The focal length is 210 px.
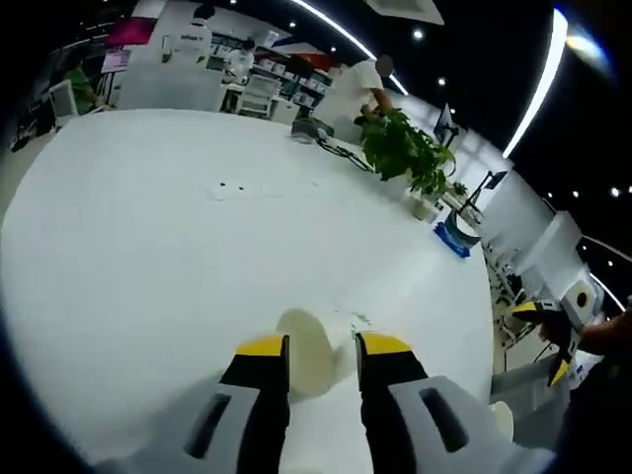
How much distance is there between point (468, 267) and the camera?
2.064 feet

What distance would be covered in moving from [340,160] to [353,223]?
0.477 m

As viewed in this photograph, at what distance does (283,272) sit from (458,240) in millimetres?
688

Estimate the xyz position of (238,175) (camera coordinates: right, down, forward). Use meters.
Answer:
(-0.158, -0.117, 0.367)

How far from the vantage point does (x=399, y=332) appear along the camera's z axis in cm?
25.1

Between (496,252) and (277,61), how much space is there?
256.66 inches

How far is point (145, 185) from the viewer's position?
227 mm

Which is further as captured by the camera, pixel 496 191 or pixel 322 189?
pixel 496 191

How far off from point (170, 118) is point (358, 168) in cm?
76.1

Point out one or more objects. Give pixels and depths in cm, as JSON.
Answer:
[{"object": "tabletop", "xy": [178, 247], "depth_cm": 19.4}, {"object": "leafy green potted plant", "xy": [405, 148], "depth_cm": 56.3}, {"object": "white paper cup", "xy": [308, 348], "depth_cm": 12.8}]

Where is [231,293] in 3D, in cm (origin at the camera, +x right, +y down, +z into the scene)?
(-8.9, 5.7, 19.0)

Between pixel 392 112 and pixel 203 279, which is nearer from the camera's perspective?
pixel 203 279

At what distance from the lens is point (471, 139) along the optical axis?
13.118 ft

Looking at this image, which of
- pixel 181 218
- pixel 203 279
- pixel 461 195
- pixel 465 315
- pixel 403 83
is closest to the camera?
pixel 203 279

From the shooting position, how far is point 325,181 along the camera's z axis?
54.5 cm

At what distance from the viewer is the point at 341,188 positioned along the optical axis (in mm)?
559

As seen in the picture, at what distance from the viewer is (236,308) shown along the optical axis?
181 mm

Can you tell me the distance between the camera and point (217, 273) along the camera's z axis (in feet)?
0.652
